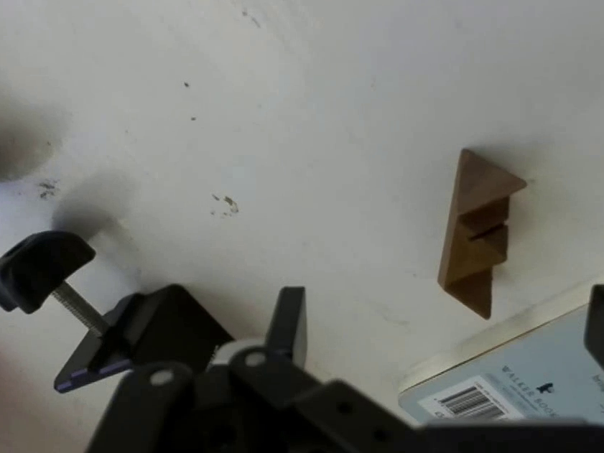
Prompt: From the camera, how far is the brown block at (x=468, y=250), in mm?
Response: Estimated at 182 millimetres.

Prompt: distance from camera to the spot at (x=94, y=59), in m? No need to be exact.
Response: Somewhere near 0.20 metres.

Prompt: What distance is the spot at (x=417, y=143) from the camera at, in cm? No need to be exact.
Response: Roughly 19 centimetres.

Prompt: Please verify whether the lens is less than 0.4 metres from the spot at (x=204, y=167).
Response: Yes

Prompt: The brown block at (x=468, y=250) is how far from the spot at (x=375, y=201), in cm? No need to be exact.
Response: Around 4 centimetres, point to point.

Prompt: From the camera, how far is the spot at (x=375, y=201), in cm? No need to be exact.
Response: 21 centimetres.

